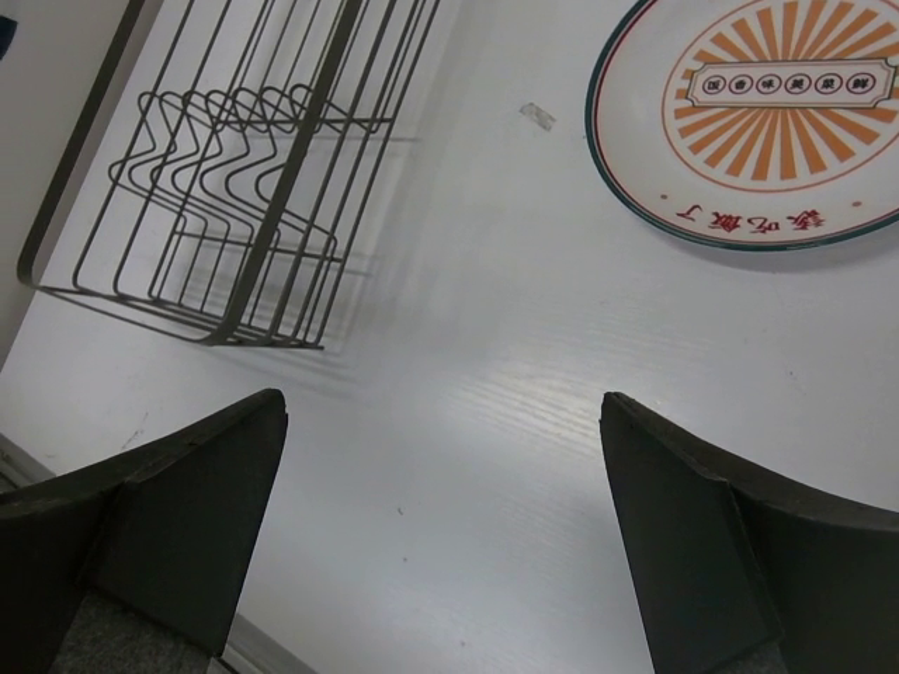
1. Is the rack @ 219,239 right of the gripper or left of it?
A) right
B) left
B
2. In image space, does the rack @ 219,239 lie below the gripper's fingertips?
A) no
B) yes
A
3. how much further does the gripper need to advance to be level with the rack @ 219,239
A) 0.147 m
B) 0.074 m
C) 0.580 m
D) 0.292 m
D
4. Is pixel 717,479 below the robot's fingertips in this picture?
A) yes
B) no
A
